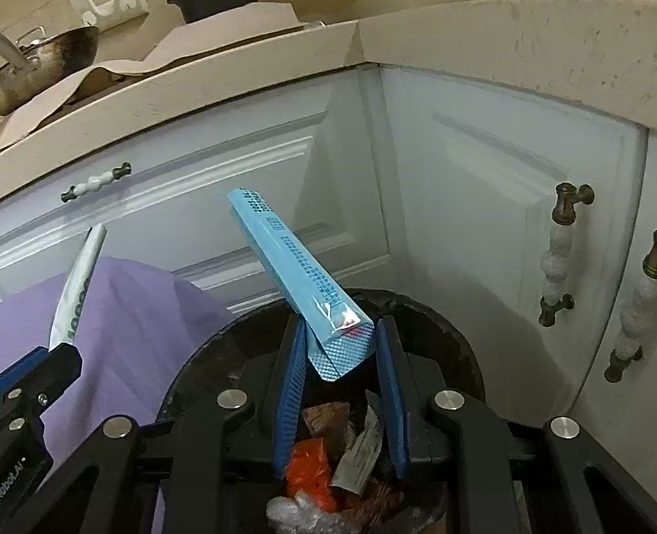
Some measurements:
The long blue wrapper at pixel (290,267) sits 135 mm from the camera.
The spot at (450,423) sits 71 mm from the camera.
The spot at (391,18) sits 332 mm from the camera.
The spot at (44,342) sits 292 mm from the camera.
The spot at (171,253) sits 551 mm from the camera.
